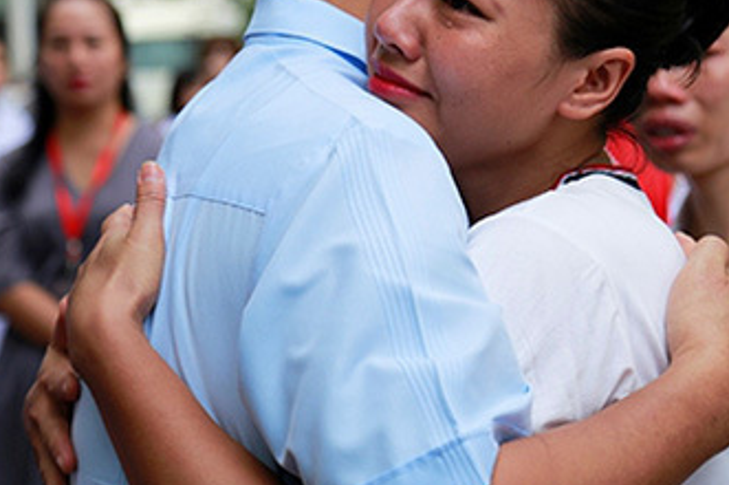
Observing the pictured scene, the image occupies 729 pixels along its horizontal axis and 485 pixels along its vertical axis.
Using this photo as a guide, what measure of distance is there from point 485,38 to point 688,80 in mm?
516

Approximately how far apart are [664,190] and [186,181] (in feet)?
3.62

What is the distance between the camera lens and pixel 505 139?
5.72ft

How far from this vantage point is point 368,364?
1.47m

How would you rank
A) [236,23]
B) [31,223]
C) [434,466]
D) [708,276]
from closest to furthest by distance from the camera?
[434,466] < [708,276] < [31,223] < [236,23]

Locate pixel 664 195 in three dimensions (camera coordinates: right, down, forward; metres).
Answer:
(0.46, -0.07, 2.66)

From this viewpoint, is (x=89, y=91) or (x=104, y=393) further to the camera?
(x=89, y=91)

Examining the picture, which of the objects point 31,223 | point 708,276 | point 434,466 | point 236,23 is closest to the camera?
point 434,466

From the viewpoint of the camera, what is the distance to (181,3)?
110 ft

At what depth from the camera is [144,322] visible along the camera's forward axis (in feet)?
5.82

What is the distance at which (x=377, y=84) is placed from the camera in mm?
1754

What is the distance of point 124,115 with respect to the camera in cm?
474

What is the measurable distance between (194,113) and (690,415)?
612 millimetres

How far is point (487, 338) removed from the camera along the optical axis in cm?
151

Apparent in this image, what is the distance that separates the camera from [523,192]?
1827 millimetres

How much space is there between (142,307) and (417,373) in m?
0.38

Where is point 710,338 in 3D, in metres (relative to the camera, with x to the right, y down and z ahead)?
(0.33, 0.09, 1.67)

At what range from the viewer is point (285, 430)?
5.06ft

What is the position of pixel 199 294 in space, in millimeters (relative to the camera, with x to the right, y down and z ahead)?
(-158, 49, 1693)

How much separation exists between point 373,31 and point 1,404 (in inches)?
110

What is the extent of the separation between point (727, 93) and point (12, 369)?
2.26 metres

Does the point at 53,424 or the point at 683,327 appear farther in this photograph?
the point at 53,424

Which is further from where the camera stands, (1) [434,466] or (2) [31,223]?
(2) [31,223]
